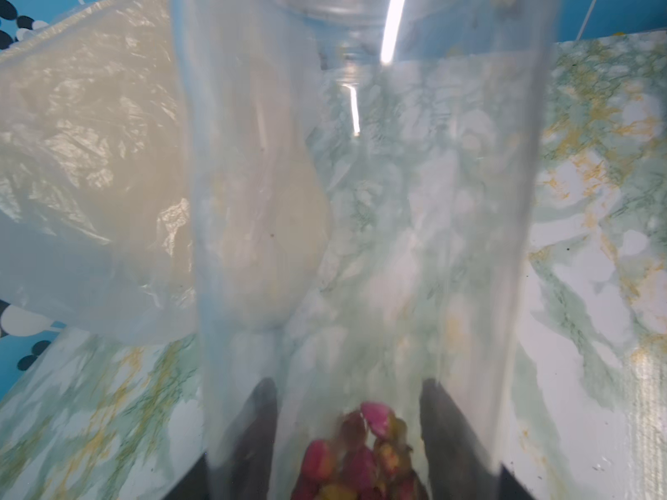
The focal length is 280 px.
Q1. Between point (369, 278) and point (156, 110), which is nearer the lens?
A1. Point (156, 110).

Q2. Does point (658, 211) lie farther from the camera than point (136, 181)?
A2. Yep.

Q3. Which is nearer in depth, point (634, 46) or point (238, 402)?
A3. Point (238, 402).

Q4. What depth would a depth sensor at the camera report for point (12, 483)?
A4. Around 32.6 centimeters.

